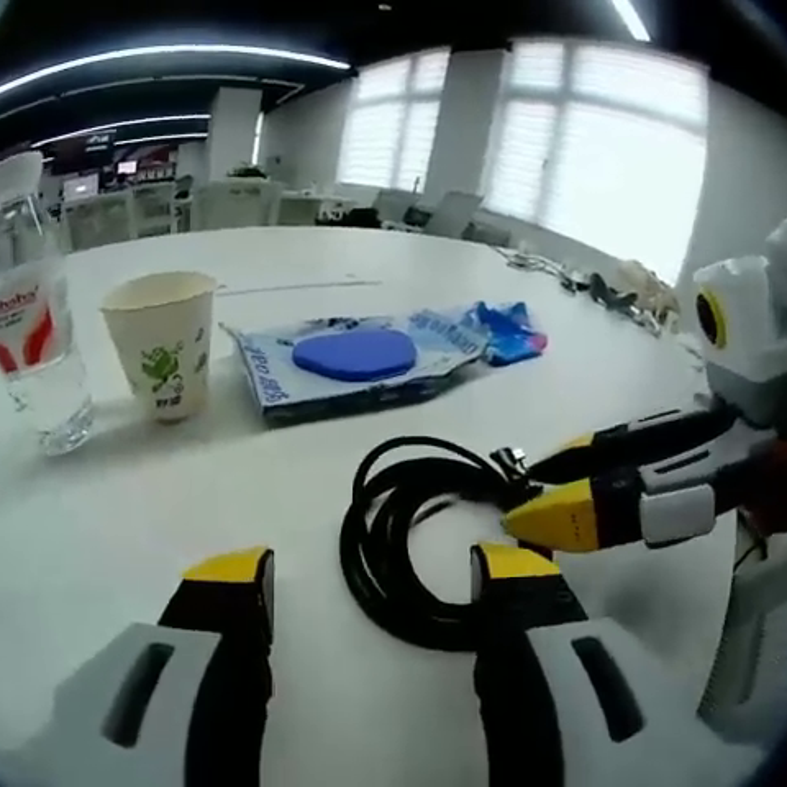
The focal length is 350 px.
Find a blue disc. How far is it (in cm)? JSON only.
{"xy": [351, 353], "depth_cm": 28.1}
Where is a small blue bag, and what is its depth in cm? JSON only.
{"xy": [507, 328], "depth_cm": 39.6}
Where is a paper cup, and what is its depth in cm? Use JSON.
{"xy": [159, 341], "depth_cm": 16.4}
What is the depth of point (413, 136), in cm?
277.9
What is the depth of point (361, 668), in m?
0.106
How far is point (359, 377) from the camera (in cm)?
25.8
